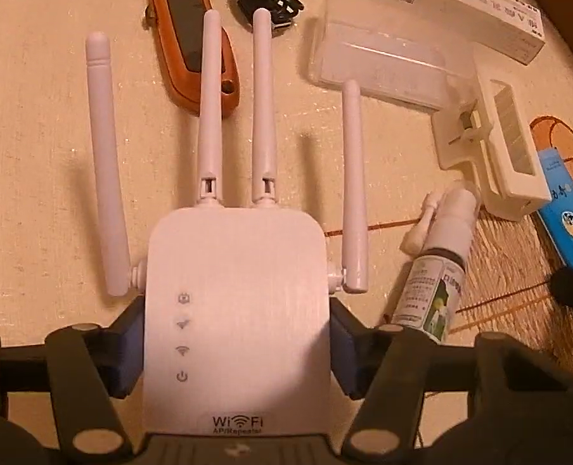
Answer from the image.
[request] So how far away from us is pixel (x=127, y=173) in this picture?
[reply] Approximately 20.1 centimetres.
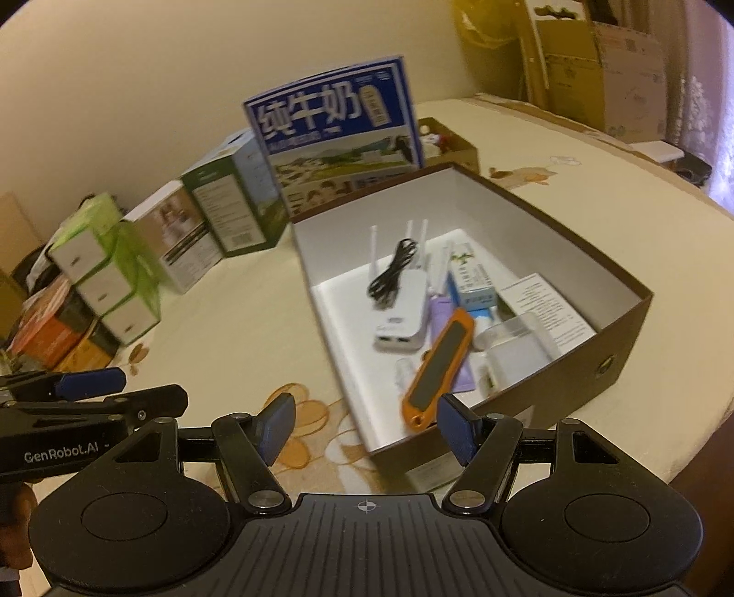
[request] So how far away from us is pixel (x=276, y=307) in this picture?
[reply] Approximately 50.1 centimetres.
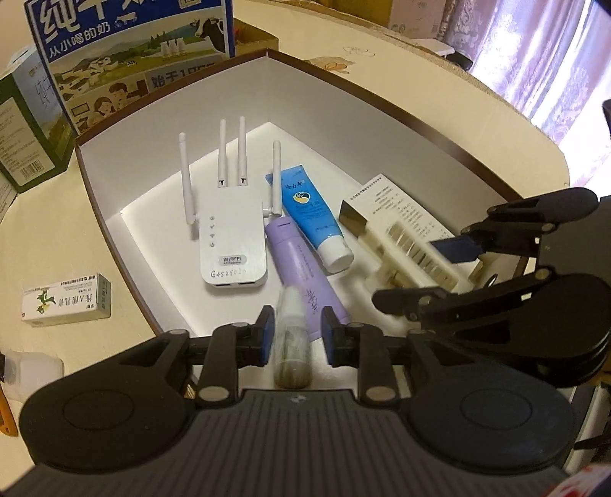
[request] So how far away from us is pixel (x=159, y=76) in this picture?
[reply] Approximately 25.6 centimetres.
